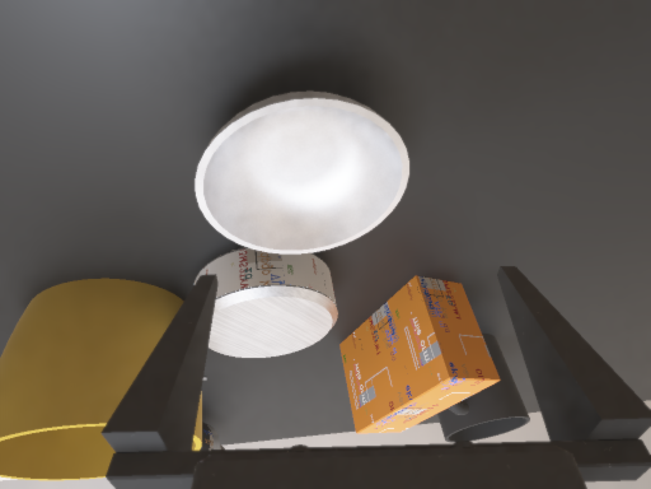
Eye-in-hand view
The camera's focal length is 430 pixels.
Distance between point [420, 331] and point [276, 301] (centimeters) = 10.8
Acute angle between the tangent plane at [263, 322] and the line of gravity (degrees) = 90
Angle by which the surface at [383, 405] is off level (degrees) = 90
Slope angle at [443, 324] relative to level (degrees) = 90
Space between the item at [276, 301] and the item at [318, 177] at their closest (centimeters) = 2.1
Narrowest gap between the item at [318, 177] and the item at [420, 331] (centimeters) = 9.9
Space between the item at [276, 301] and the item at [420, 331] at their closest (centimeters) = 5.6
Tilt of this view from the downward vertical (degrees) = 54
